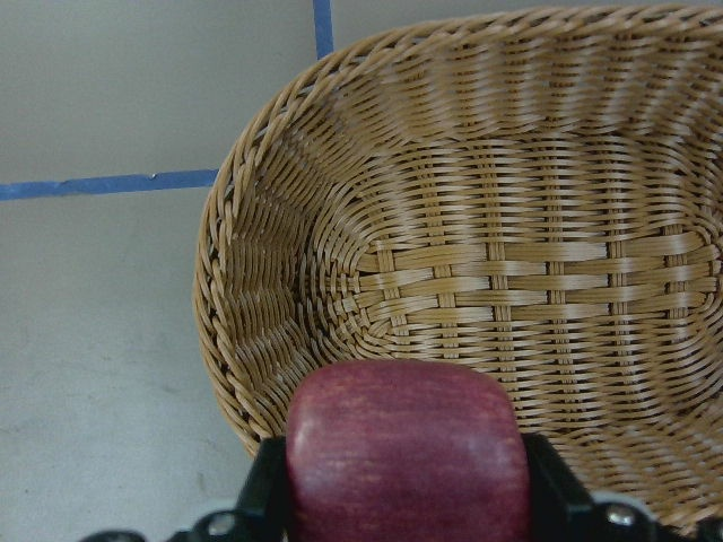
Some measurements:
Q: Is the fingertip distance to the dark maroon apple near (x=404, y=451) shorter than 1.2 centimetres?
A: No.
